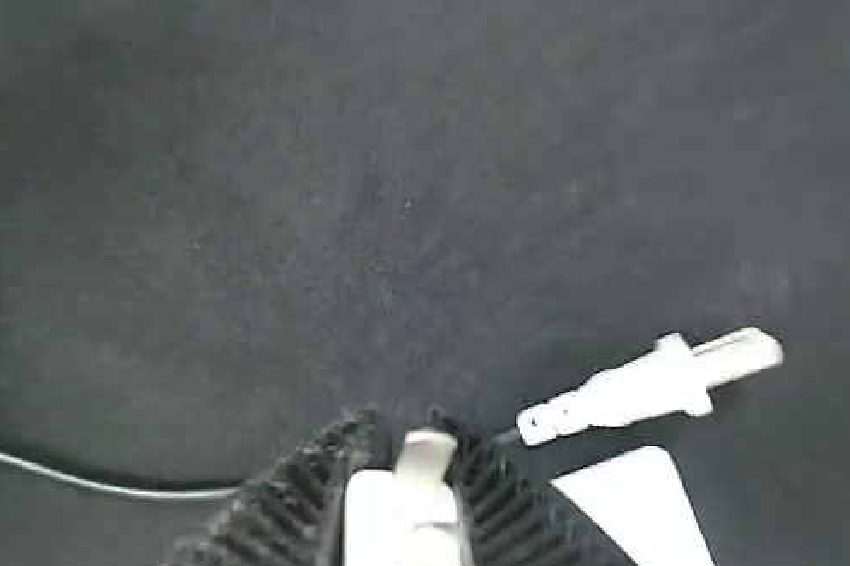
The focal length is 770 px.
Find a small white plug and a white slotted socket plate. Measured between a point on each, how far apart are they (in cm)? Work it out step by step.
Small white plug: at (671, 380), depth ~ 15.6 cm
White slotted socket plate: at (633, 495), depth ~ 16.0 cm
Gap across the image ~ 2.5 cm
Depth gap = 16.0 - 15.6 = 0.4 cm
Total distance = sqrt(gap across the image**2 + depth gap**2) = sqrt(2.5**2 + 0.4**2) = 2.5 cm
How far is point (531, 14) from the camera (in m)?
0.156
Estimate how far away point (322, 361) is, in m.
0.170
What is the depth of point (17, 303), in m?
0.164
